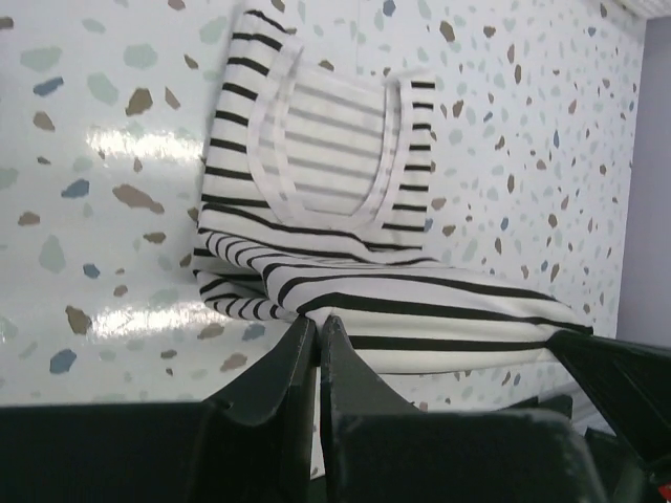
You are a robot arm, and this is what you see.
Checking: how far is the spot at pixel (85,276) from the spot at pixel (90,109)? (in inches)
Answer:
3.9 inches
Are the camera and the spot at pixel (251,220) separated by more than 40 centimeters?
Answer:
no
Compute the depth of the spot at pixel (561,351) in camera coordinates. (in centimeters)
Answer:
24.8 centimeters
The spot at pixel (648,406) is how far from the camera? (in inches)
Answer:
8.7 inches
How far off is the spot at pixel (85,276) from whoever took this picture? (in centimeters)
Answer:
24.5 centimeters
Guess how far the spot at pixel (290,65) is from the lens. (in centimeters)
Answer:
28.0 centimeters
